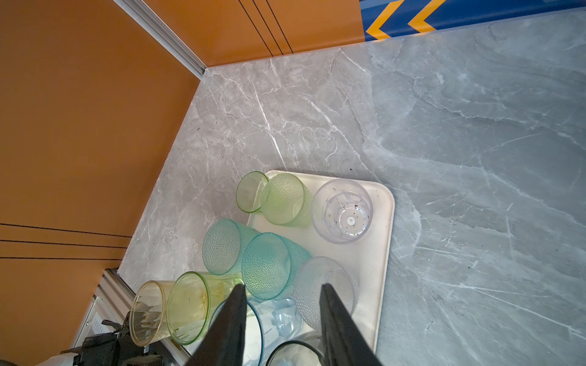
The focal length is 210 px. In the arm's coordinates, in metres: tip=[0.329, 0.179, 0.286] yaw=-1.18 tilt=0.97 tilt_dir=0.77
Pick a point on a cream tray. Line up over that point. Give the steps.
Cream tray: at (380, 253)
Going straight down, the gripper lands at: (366, 277)
Gap right in the image ~ 0.025 m
Gap up in the image ~ 0.031 m
Image right, in the arm's axes = (cos(yaw), sin(yaw)) = (cos(-1.18), sin(-1.18)) = (0.381, -0.925)
Image up, in the arm's axes = (-sin(yaw), cos(yaw)) = (0.925, 0.381)
Move = gap right * image right + gap up * image up = 0.025 * (0.381, -0.925) + 0.031 * (0.925, 0.381) = (0.038, -0.011) m
Target = tip + move = (0.329, 0.179) + (0.038, -0.011) = (0.367, 0.168) m
Distance to move = sqrt(0.038**2 + (-0.011)**2) = 0.040 m
Lined up before the move (within 0.02 m)? 0.040 >= 0.02, so no
